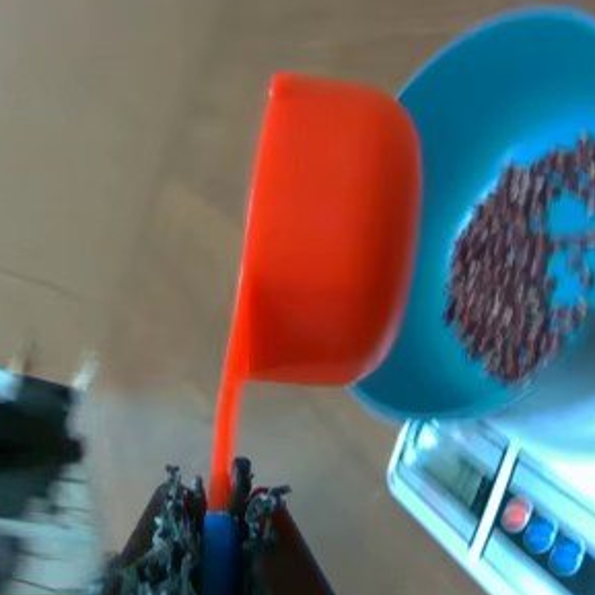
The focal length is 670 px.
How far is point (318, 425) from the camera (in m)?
0.48
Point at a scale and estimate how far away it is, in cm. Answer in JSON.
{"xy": [565, 493], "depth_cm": 27.1}
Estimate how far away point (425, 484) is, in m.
0.35
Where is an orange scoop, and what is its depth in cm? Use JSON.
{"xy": [318, 266], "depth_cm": 11.0}
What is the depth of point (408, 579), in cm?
35.9
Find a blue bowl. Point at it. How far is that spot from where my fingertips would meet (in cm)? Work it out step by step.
Where the fingertips would meet: pixel (235, 522), depth ≈ 9.5 cm
Blue bowl: pixel (534, 83), depth ≈ 29.0 cm
Ahead = object depth - fingertip depth = 29.0 - 9.5 = 19.5 cm
Right of the fingertips ≈ 13.0 cm
Down from the fingertips ≈ -11.9 cm
Total distance = √(ahead² + right² + down²) = √(19.5² + 13.0² + (-11.9)²) = 26.3 cm
